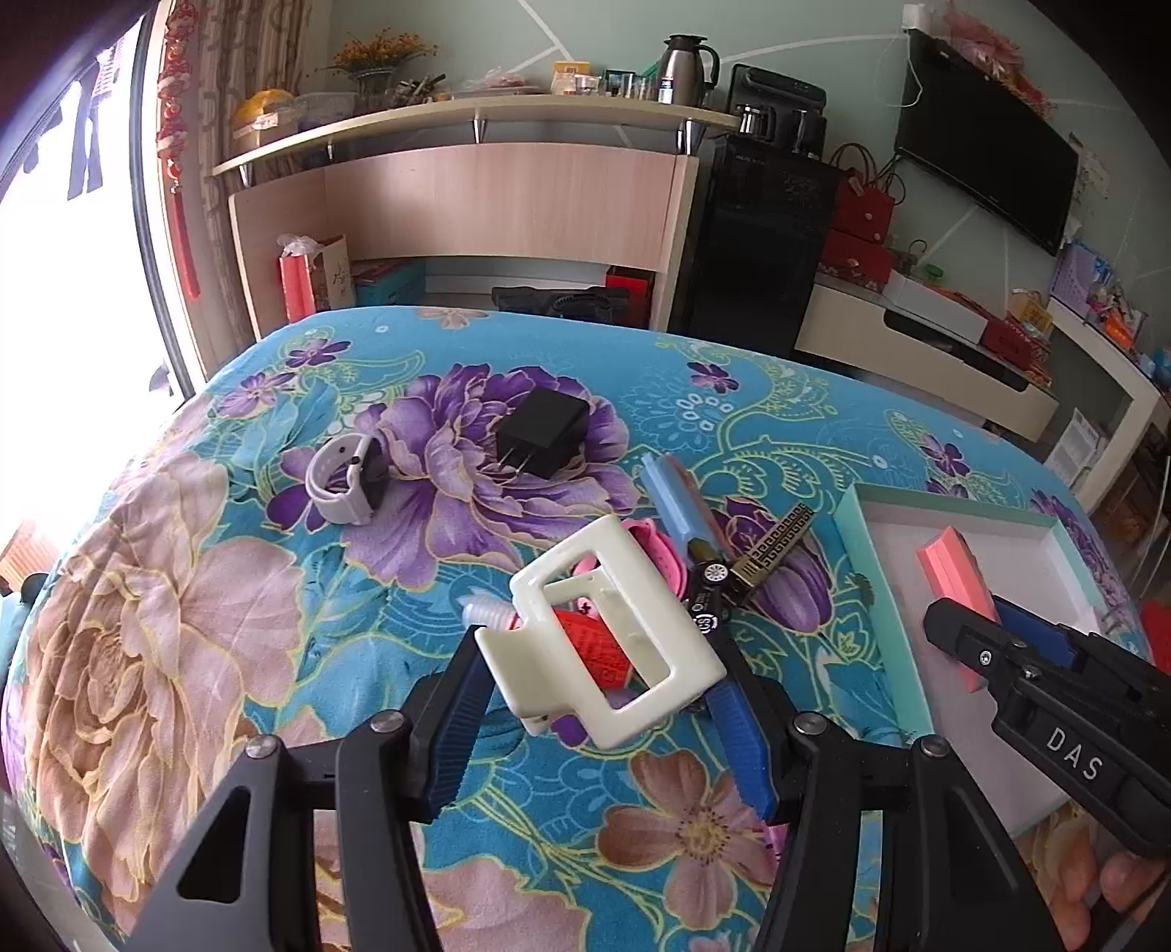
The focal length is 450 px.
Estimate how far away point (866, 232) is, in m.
1.041
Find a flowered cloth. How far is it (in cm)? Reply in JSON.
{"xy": [323, 606], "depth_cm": 18.6}
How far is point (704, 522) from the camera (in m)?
0.209
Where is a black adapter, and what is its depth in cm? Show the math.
Pixel: (539, 438)
Edges: (501, 419), (581, 444)
Size in pixels = sqrt((581 - 501)^2 + (444 - 419)^2) = 84 px
Physical size ≈ 5.2 cm
Distance from the camera = focal length * physical size / size in pixels = 450 * 5.2 / 84 = 27.9 cm
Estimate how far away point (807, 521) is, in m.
0.240
